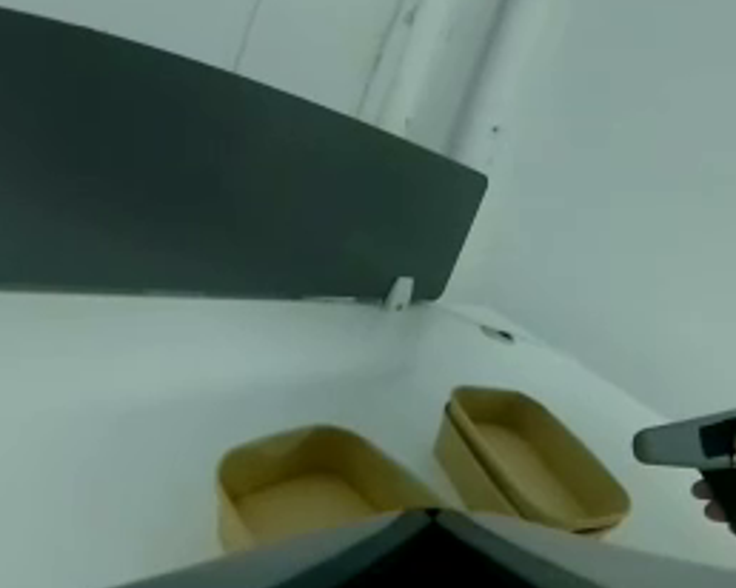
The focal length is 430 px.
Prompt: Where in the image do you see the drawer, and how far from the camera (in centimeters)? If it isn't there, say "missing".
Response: missing

Prompt: I need to know: is point (486, 246) over 40 centimetres from the camera?
Response: yes

Prompt: How far is point (135, 298) from me, looking through this camera?
Response: 45.4 centimetres or so.

